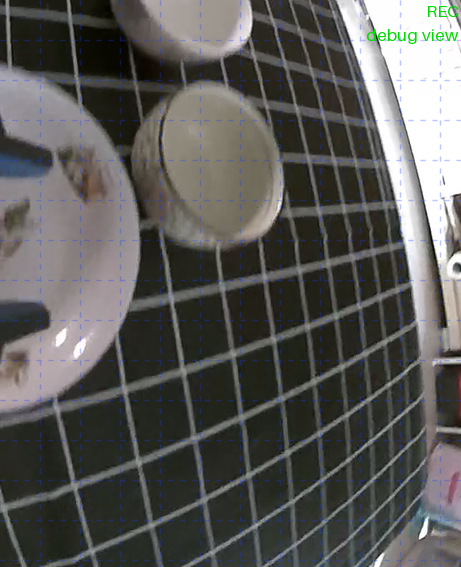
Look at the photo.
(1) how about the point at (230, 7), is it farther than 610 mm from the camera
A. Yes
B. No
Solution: B
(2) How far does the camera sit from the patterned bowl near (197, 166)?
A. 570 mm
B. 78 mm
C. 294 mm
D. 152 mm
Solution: C
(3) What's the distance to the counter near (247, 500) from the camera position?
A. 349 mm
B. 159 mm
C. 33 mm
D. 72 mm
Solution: A
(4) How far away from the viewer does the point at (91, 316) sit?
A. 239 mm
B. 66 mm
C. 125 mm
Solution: A
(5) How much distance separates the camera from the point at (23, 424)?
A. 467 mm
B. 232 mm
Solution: B
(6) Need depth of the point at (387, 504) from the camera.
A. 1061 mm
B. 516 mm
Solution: B
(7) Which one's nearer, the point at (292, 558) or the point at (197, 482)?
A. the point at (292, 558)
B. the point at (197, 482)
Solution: B
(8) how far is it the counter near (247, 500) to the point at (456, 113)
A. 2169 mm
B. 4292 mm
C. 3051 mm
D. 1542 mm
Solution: D
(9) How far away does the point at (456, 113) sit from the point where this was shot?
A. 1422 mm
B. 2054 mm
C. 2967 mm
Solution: A
